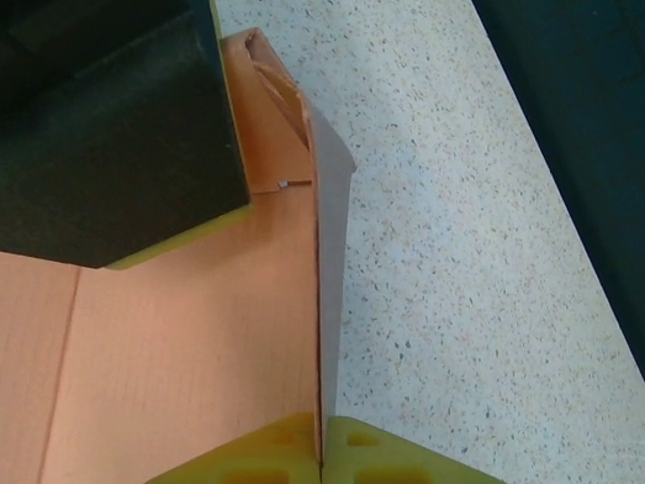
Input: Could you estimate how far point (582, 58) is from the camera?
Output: ~40.9 cm
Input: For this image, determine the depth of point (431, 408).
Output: ~26.9 cm
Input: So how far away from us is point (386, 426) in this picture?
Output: ~24.6 cm
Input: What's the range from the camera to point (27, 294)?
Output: ~15.3 cm
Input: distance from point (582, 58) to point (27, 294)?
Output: ~43.9 cm
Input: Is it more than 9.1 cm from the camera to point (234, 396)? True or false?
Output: True
